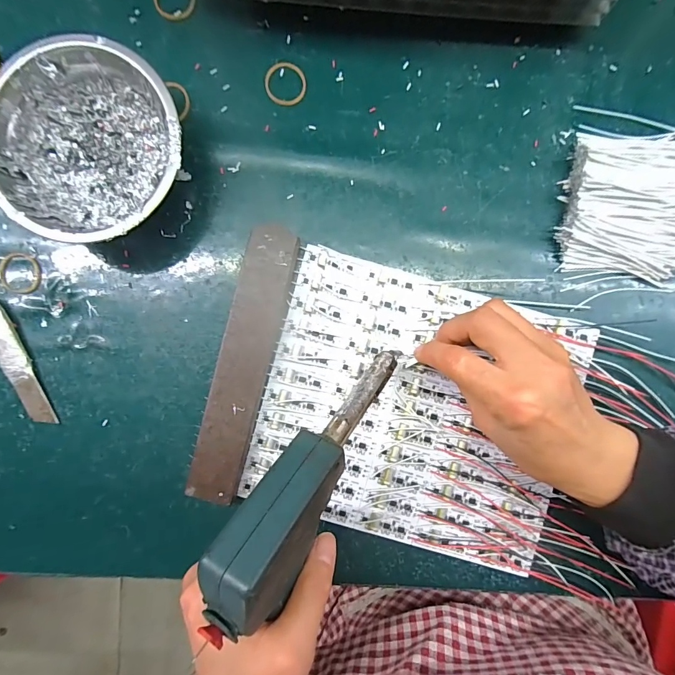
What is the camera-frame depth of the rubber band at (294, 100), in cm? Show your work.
Opposite edges: (285, 61), (285, 107)
Real span across the line of sight: about 3.4 cm
Apparent span = 107 - 61 = 46 px
Focal length: about 370 px
Distance from the camera = focal length * real span / apparent span = 370 * 3.4 / 46 = 27.3 cm
